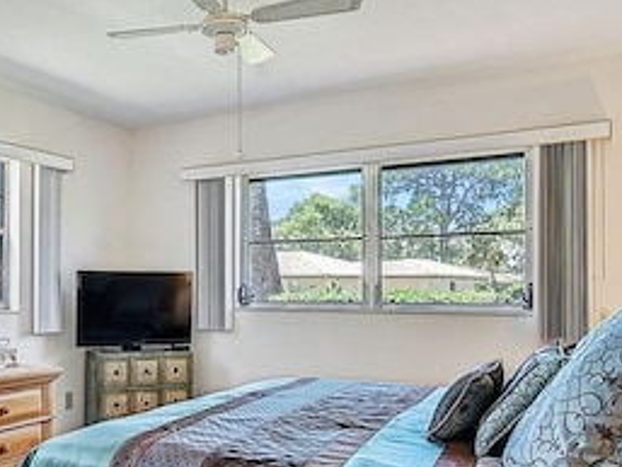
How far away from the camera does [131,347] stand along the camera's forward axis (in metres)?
4.77

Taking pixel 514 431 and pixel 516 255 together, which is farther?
pixel 516 255

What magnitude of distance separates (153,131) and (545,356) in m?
3.81

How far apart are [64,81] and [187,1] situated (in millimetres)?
1426

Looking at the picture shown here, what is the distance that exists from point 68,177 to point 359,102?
6.91 ft

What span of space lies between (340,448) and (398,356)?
8.40 feet

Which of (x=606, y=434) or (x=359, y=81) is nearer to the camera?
(x=606, y=434)

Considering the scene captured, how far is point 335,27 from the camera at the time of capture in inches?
143

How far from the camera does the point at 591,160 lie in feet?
14.3

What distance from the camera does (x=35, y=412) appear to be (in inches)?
139

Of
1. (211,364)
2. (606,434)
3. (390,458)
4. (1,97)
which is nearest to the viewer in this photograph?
(606,434)

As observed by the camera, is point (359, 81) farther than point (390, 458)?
Yes

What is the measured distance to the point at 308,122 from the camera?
4995 mm

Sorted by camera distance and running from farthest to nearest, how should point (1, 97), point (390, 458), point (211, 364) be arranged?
point (211, 364) → point (1, 97) → point (390, 458)

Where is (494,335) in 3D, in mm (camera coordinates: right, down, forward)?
(1063, 633, 4473)

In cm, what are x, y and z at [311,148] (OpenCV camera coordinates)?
(-4, -59, 496)

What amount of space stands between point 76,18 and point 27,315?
2.09m

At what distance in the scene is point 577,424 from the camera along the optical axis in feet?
5.72

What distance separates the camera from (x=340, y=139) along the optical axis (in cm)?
490

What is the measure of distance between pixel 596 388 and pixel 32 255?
11.9ft

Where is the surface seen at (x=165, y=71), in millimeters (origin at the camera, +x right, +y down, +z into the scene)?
(-896, -974, 4101)

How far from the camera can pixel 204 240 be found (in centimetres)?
511

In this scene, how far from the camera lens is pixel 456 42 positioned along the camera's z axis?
397 centimetres
